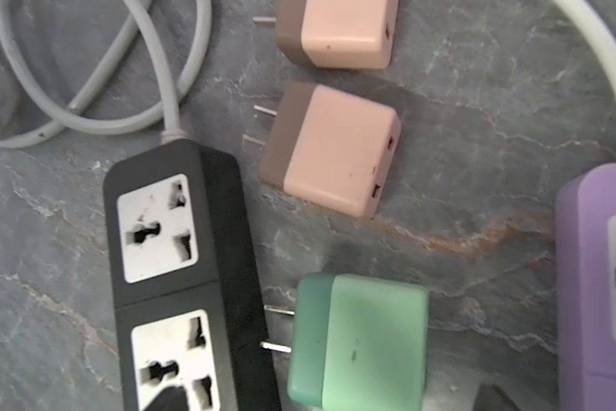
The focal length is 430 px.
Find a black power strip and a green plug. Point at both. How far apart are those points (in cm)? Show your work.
Black power strip: pixel (181, 240), depth ≈ 17.1 cm
Green plug: pixel (358, 316), depth ≈ 14.5 cm
Offset across the image ≈ 7.2 cm
Depth offset = 17.1 - 14.5 = 2.6 cm
Total distance = sqrt(offset across the image^2 + depth offset^2) = sqrt(7.2^2 + 2.6^2) = 7.7 cm
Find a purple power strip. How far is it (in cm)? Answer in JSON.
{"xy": [615, 380], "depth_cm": 11.7}
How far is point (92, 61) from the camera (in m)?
0.238
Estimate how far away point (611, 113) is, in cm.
15.6
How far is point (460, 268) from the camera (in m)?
0.163
